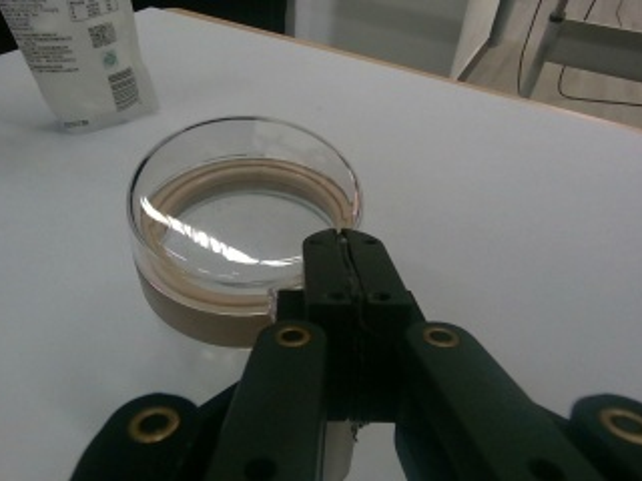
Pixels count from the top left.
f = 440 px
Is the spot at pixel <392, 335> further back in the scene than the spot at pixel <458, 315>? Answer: nope
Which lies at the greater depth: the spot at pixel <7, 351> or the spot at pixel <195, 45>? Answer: the spot at pixel <195, 45>
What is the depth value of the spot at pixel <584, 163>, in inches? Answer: 14.2 inches
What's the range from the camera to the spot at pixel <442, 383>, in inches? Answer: 2.4 inches
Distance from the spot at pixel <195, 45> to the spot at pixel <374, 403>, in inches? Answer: 20.5 inches
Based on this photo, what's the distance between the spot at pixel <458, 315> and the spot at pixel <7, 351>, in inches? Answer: 9.2 inches
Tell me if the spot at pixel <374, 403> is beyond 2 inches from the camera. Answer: yep
